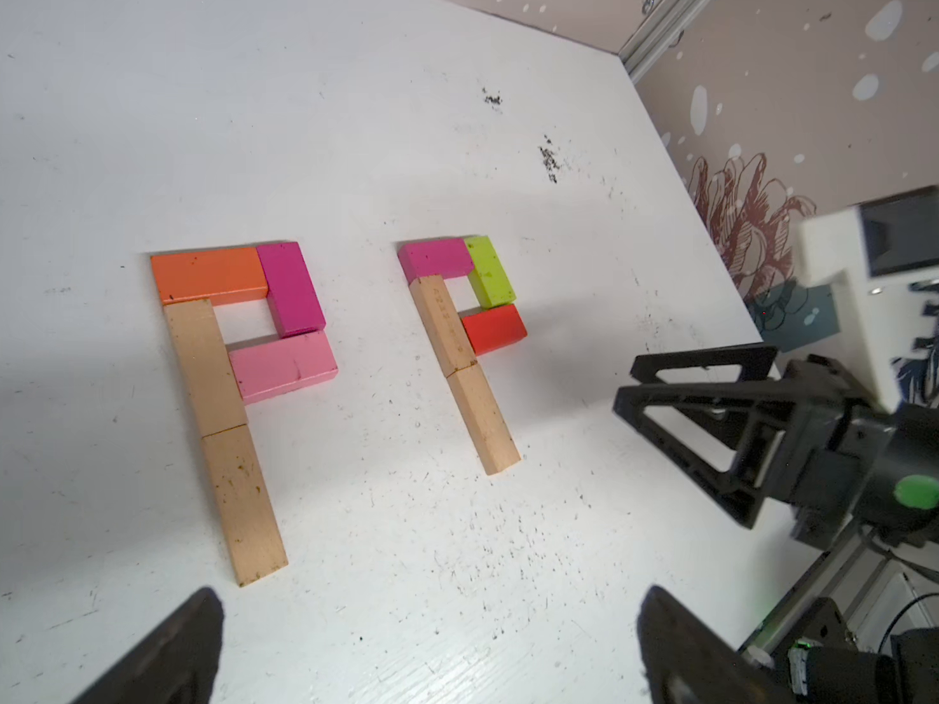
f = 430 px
Input: How far away from the viewer does the orange block at 220,275 sit, in mm? Reply in plain English.
Output: The camera sees the orange block at 220,275 at a depth of 262 millimetres.
Input: How far away from the viewer does the light pink block at 292,363 sit, in mm? Reply in plain English.
Output: The camera sees the light pink block at 292,363 at a depth of 264 millimetres.
Input: Determine the physical width of the orange block at 220,275. Answer in mm. Reply in plain English.
Output: Width-wise, the orange block at 220,275 comes in at 32 millimetres.
Input: Please check if the light pink block at 292,363's width goes beyond 20 millimetres.
Output: Yes.
Input: Give me a length estimate for the light pink block at 292,363. Answer in mm. Reply in plain English.
Output: Physically, the light pink block at 292,363 is about 59 millimetres in length.
